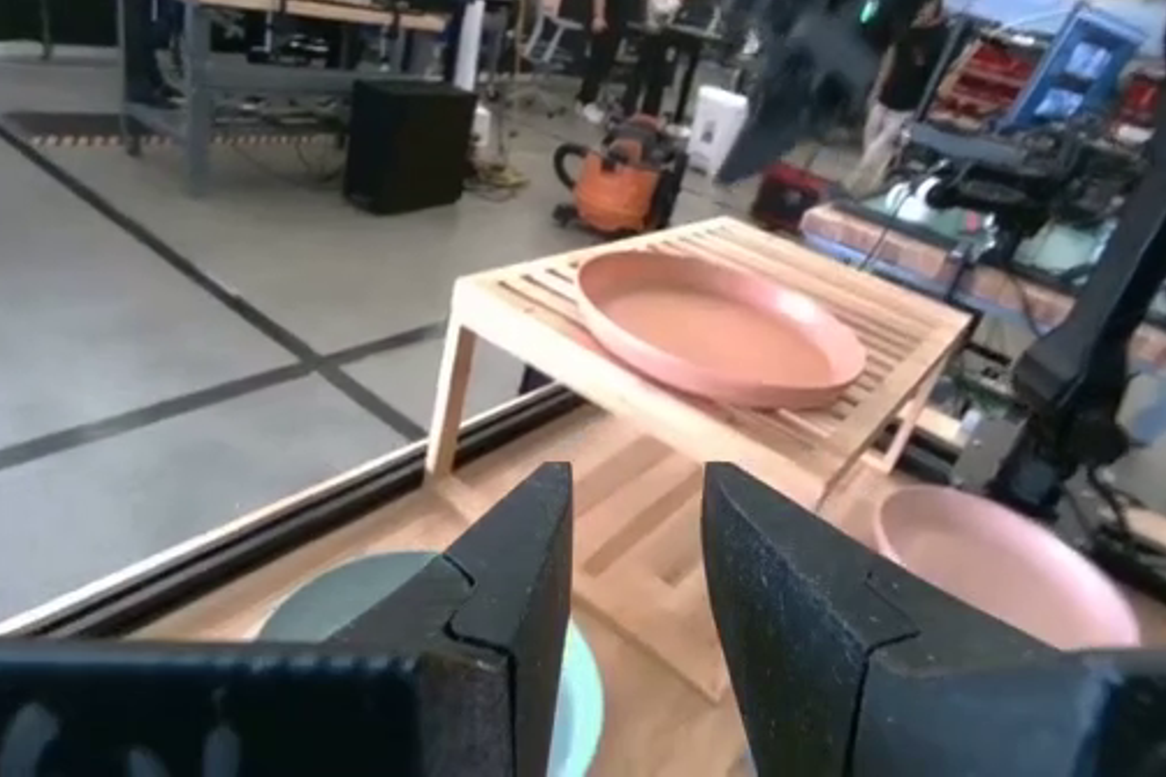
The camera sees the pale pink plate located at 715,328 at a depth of 0.5 m.
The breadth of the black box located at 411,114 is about 0.6 m.
